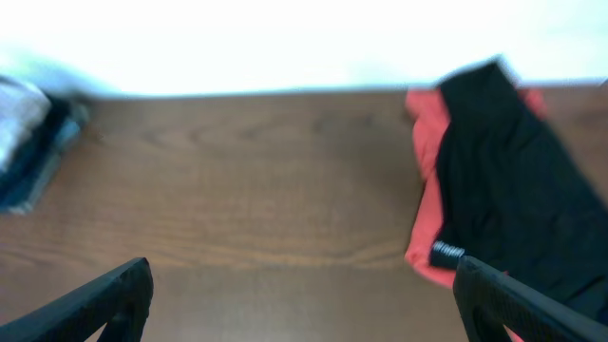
Where along the depth axis is the surface at (x=507, y=105), counting from the camera?
Options: 539 mm | 339 mm | 859 mm | 213 mm
539 mm
How far is the surface at (x=326, y=169) from me, looking through this camera?
Options: 285 mm | 548 mm
548 mm
What is the depth value of the surface at (x=584, y=26)?
Options: 486 mm | 225 mm
486 mm
Range to the surface at (x=55, y=237)?
Options: 1949 mm | 1007 mm | 520 mm | 269 mm
520 mm
How far is the surface at (x=105, y=217) located from the surface at (x=507, y=105)?
Options: 731 mm | 1495 mm
731 mm
Check whether the distance from the camera to the surface at (x=105, y=217) is below 700 mm.
Options: No | Yes
Yes
